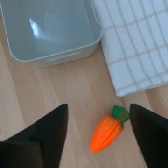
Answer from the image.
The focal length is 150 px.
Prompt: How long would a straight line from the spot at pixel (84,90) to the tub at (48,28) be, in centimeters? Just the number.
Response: 14.2

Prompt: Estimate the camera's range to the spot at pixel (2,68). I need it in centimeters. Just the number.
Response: 29.6

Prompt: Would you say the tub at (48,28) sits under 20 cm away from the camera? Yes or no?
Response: no

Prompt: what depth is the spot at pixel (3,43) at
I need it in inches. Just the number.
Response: 11.8

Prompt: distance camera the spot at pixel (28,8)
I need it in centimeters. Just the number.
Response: 30.2

